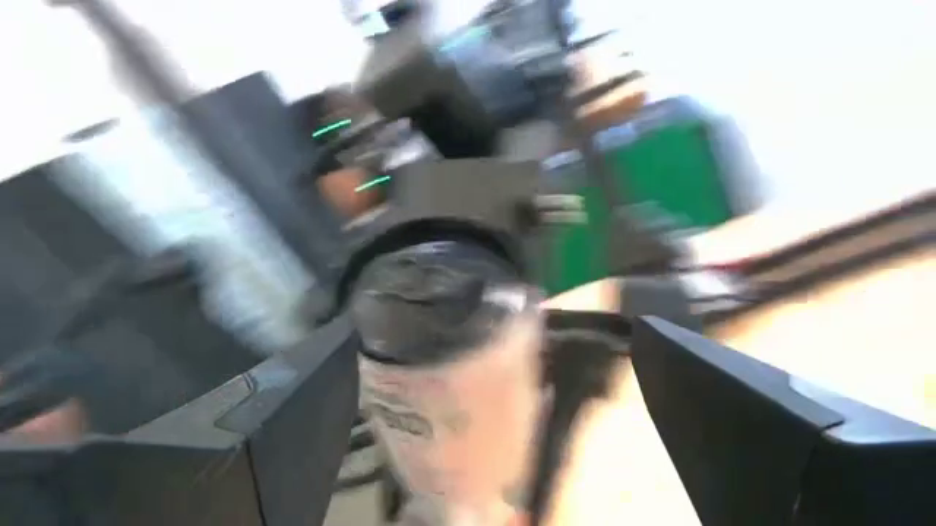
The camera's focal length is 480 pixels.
The gripper needs to line up with the can at [443, 304]; what side-to-side move does that take? Use a full sentence.

The left-right offset of the can at [443, 304] with respect to the end effector is 17 mm to the left.

What's the distance from my viewpoint to the can at [443, 304]? Use a full sentence.

Judging by eye, the can at [443, 304] is 151 mm from the camera.

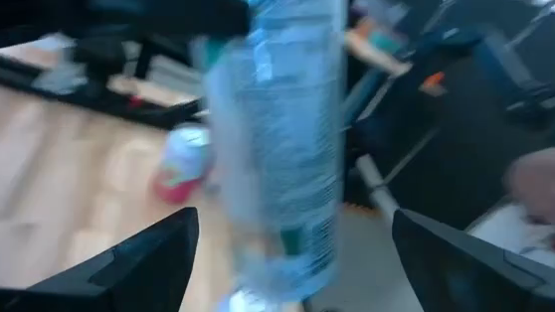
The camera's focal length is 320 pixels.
The gripper needs to line up with the canned beverage at [183, 167]; what side-to-side move does that take? Use a full sentence.

The left-right offset of the canned beverage at [183, 167] with respect to the end effector is 136 mm to the left.

What's the distance from my viewpoint to the canned beverage at [183, 167]? Use a full sentence.

Judging by eye, the canned beverage at [183, 167] is 481 mm from the camera.

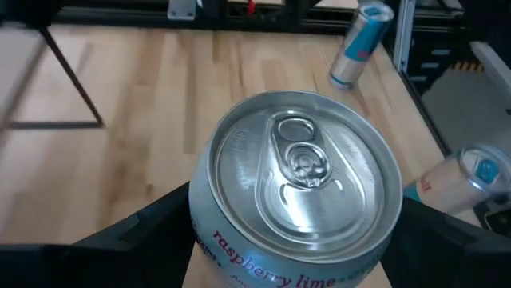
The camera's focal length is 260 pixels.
The gripper needs to line up with the silver-and-blue can at [373, 17]; what side-to-side move does that take? Use a full sentence.

The left-right offset of the silver-and-blue can at [373, 17] with respect to the end effector is 151 mm to the right.

What's the distance from my viewpoint to the red-and-white canned beverage at [297, 192]? Use a full sentence.

Judging by eye, the red-and-white canned beverage at [297, 192] is 76 mm from the camera.

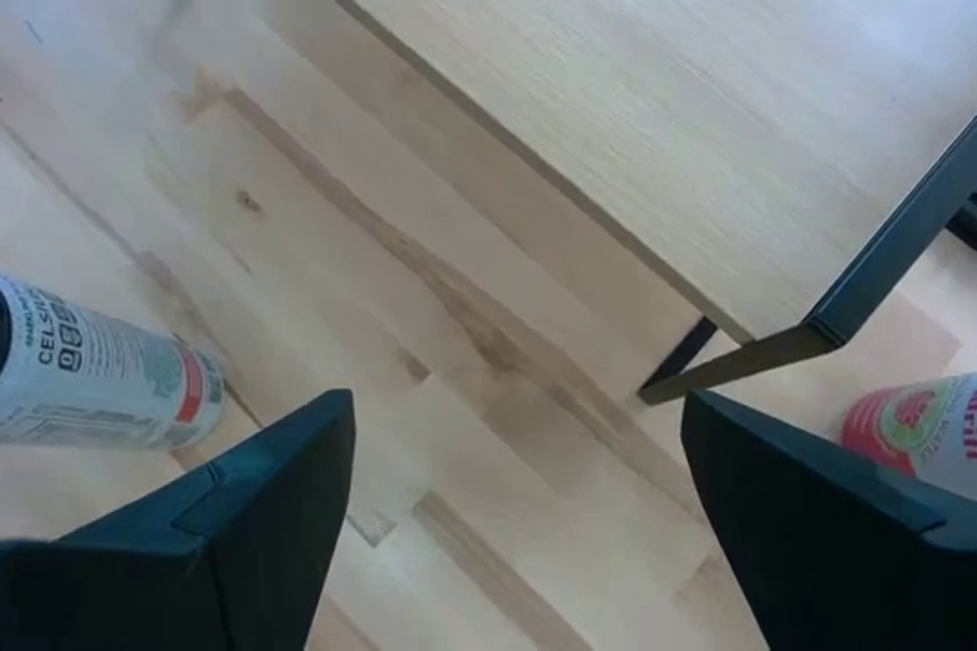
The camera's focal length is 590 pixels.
The gripper needs to line up with the can at [33, 371]; what side-to-side move does that take? Use a full sentence.

The left-right offset of the can at [33, 371] with respect to the end effector is 153 mm to the left.

What's the distance from my viewpoint to the can at [33, 371]? Use a full sentence.

Judging by eye, the can at [33, 371] is 187 mm from the camera.

